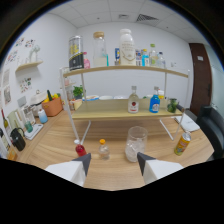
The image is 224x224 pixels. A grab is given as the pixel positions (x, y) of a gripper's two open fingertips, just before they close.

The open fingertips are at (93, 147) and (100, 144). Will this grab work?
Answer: No

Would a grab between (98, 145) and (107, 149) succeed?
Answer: Yes

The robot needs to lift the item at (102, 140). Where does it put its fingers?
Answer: [[98, 147], [108, 145]]

